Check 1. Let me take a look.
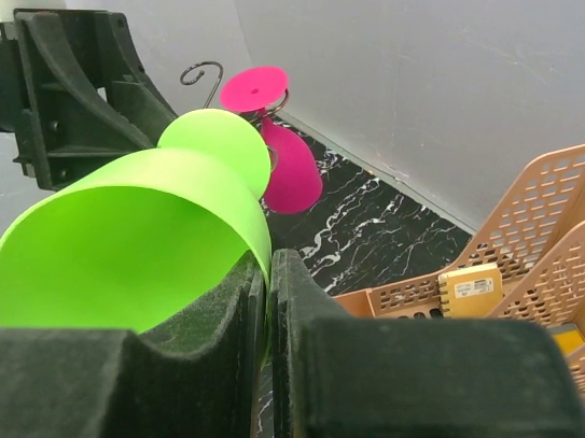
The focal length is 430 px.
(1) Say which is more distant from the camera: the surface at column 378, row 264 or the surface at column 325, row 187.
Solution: The surface at column 325, row 187
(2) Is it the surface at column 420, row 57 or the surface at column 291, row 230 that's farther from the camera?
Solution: The surface at column 291, row 230
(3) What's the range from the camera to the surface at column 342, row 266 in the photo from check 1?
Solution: Approx. 27 inches
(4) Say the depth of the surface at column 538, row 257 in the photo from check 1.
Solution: Approx. 23 inches
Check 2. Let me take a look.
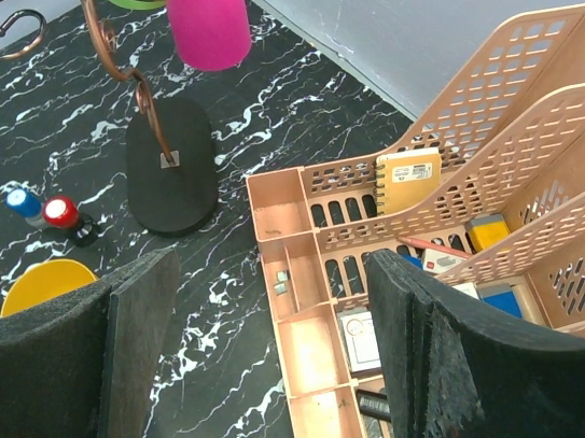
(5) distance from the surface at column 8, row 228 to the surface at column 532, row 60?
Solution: Approx. 26 inches
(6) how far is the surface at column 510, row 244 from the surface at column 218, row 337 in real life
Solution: Approx. 13 inches
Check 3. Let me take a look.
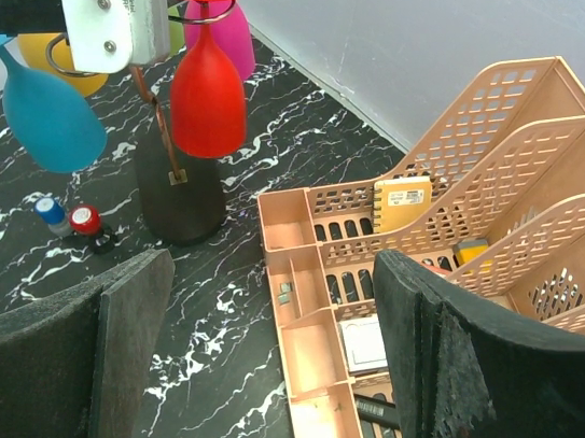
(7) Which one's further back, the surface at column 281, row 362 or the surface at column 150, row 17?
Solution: The surface at column 281, row 362
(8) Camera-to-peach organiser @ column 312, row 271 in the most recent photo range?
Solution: Approx. 22 inches
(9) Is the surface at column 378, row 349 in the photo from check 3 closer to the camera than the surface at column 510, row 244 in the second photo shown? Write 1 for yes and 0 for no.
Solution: 0
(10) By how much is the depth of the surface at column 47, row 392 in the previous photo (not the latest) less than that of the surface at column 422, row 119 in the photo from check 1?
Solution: 23 inches
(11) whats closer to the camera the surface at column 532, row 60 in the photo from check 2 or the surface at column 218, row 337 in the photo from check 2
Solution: The surface at column 532, row 60 in the photo from check 2
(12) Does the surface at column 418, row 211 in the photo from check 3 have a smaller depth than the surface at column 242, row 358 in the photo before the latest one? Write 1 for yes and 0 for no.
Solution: 0
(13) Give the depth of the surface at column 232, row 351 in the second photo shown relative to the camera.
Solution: Approx. 20 inches
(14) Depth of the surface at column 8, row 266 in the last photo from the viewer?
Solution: Approx. 23 inches
